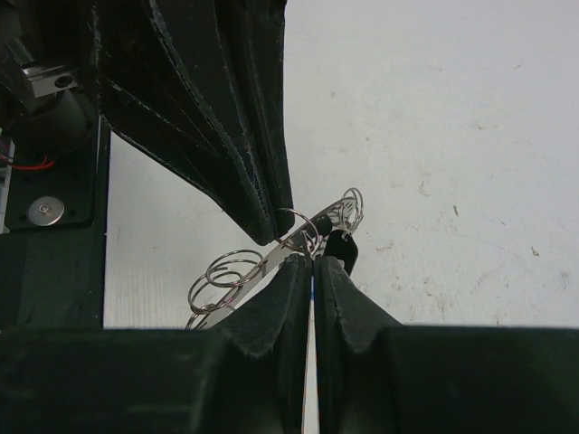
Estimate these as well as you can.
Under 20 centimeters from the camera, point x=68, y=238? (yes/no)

No

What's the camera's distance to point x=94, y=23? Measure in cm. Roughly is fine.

11 centimeters

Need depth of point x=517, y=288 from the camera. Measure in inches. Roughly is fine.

15 inches

